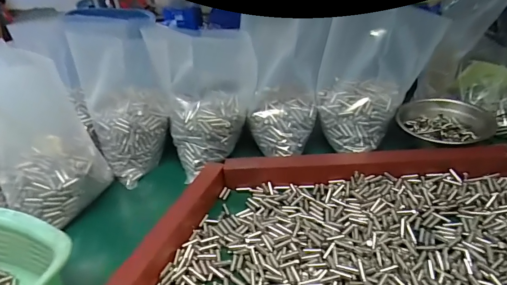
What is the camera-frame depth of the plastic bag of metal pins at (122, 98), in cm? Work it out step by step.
Edge pixels: (103, 8), (133, 188)
Physical size across the line of sight: about 28.0 cm
Size in pixels = sqrt((133 - 103)^2 + (188 - 8)^2) = 182 px
Focal length: about 350 px
Depth = focal length * physical size / size in pixels = 350 * 28.0 / 182 = 53.8 cm
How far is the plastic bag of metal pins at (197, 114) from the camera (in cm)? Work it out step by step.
Edge pixels: (148, 27), (192, 181)
Physical size across the line of sight: about 24.4 cm
Size in pixels = sqrt((192 - 148)^2 + (181 - 27)^2) = 160 px
Depth = focal length * physical size / size in pixels = 350 * 24.4 / 160 = 53.4 cm
